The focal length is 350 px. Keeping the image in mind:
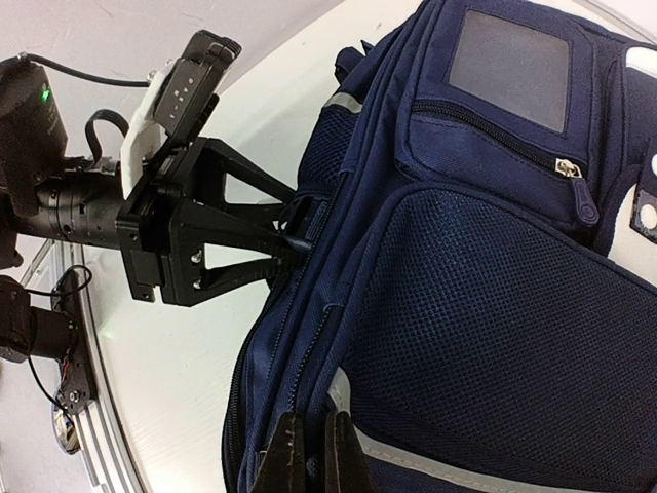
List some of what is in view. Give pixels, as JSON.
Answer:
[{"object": "zip track", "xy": [309, 349]}]

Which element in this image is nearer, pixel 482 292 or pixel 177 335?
pixel 482 292

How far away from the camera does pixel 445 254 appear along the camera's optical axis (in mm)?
160

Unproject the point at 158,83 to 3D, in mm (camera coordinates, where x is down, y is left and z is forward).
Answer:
(-77, 76, 143)

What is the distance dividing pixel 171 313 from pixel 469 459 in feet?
1.005

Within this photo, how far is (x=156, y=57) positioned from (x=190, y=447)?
0.442 m

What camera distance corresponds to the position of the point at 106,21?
295mm

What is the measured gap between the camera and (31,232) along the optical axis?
181mm

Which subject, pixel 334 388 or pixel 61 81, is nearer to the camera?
pixel 334 388

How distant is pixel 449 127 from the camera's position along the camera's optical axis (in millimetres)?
197

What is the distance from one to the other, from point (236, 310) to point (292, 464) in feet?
0.817

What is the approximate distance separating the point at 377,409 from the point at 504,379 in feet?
0.195

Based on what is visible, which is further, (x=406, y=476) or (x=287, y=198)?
(x=287, y=198)

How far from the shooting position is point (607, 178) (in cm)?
18.4

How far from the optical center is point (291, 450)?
7.3 cm

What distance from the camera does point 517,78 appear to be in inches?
7.80

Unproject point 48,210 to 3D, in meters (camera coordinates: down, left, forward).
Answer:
(-0.023, 0.168, 0.173)

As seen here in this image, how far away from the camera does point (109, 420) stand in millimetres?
320
